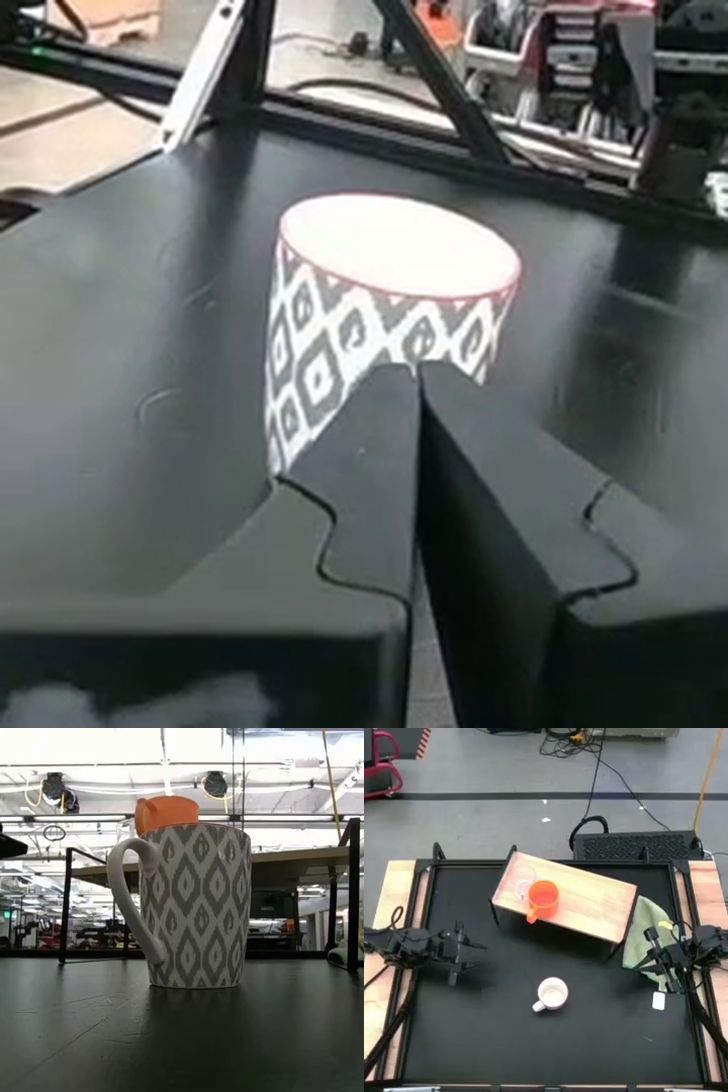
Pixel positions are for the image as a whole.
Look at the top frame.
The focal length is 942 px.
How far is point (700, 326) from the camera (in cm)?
55.1
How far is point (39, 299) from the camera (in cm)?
47.2
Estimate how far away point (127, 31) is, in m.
3.645
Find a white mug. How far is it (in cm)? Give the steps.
Position in the image: (372, 338)
Edges: (267, 330), (495, 348)
Apparent size = sqrt((495 - 267)^2 + (348 - 330)^2) = 229 px
True size: about 7.9 cm
Depth = focal length * true size / apparent size = 942 * 7.9 / 229 = 32.5 cm
